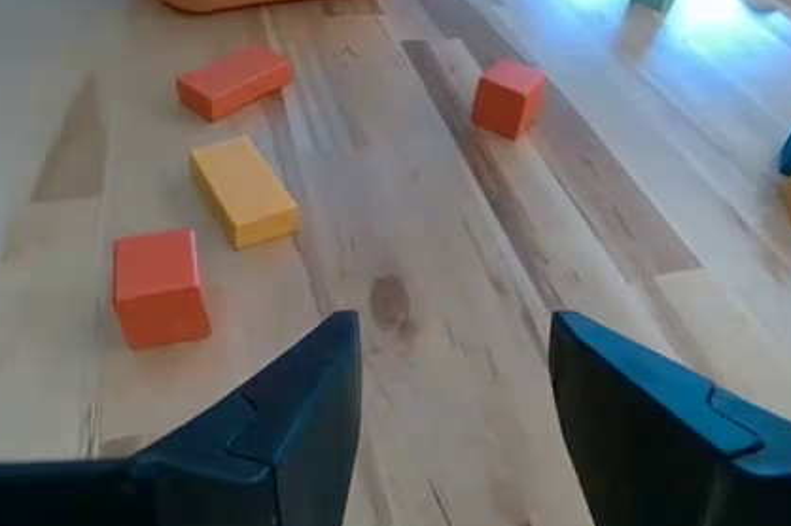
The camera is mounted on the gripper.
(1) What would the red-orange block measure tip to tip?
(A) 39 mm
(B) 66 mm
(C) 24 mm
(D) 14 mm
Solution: B
